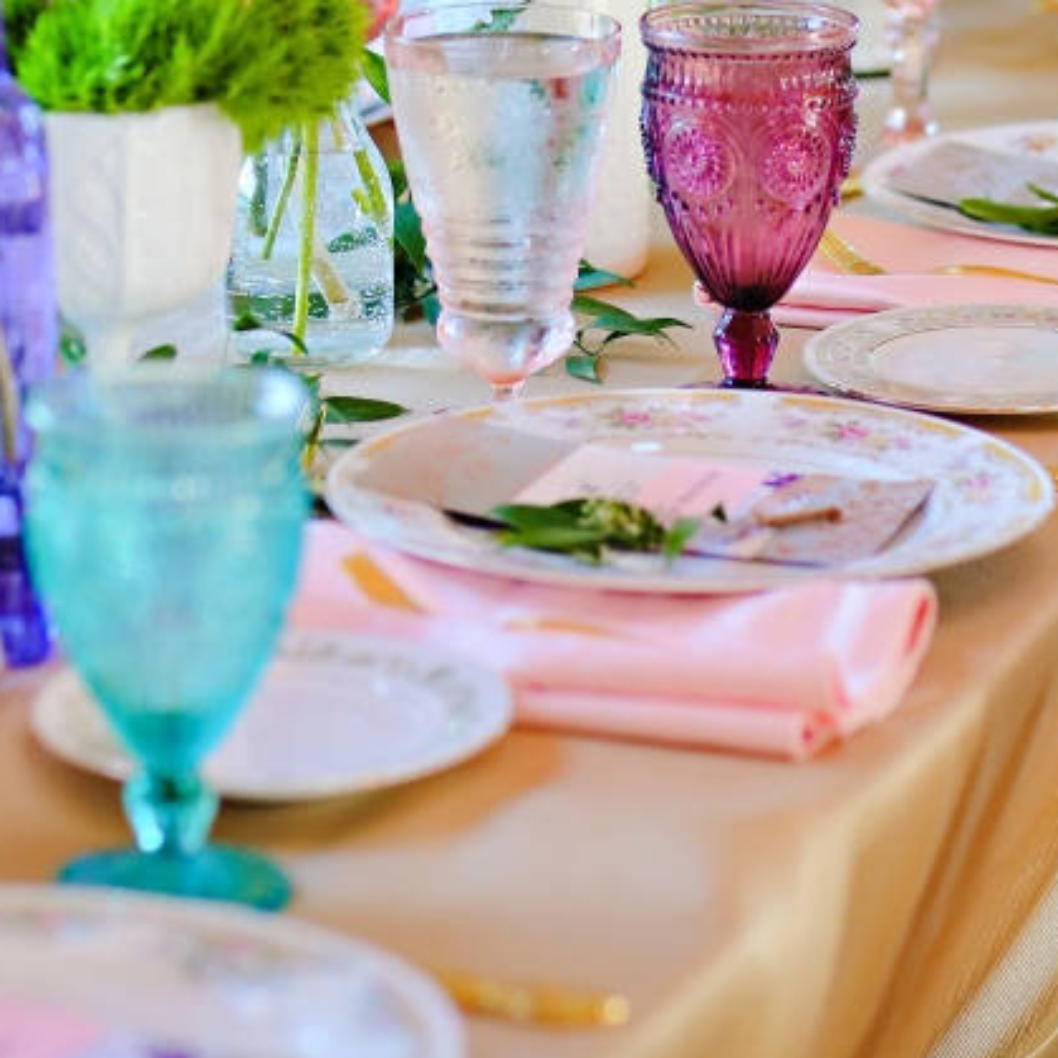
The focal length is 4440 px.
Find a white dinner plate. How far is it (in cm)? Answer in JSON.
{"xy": [705, 427], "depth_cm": 162.7}
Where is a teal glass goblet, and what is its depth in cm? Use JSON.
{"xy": [172, 587], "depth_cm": 125.3}
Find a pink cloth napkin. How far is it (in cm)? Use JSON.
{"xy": [642, 645], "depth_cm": 142.3}
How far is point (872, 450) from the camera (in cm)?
159.5
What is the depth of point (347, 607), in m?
1.465
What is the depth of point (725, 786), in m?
1.369
